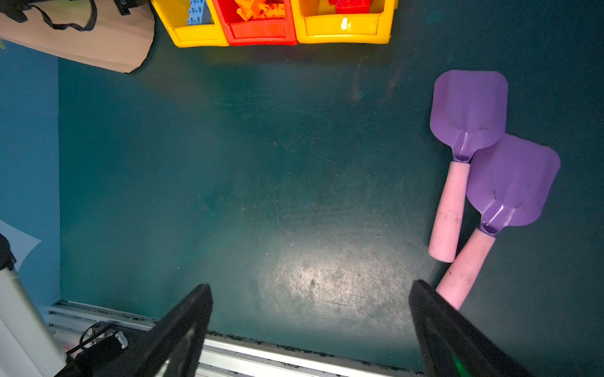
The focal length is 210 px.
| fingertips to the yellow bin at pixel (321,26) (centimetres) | right: 3, up: 12, forward: 26 |
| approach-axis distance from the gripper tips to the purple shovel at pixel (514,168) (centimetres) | 13 |
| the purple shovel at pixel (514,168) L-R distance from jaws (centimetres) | right: 21 |
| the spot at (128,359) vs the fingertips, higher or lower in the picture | lower |
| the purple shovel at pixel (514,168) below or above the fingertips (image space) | above |
